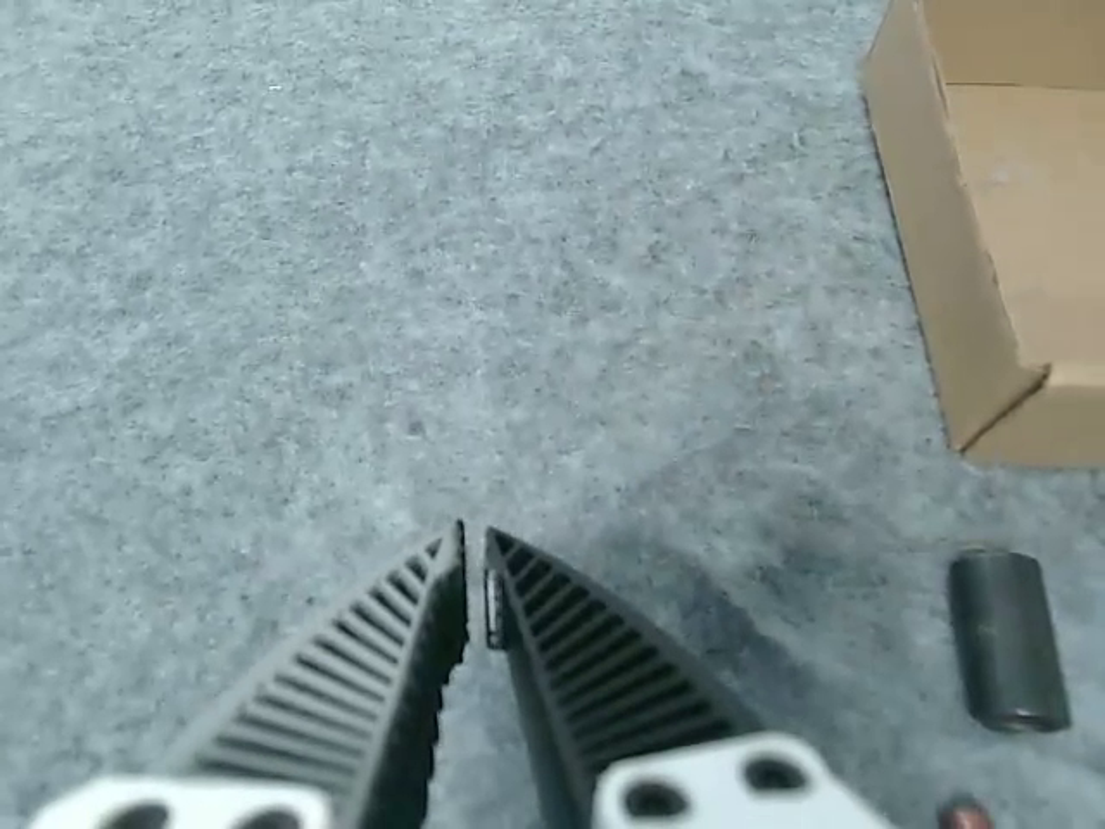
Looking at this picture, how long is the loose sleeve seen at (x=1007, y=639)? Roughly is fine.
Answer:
4 cm
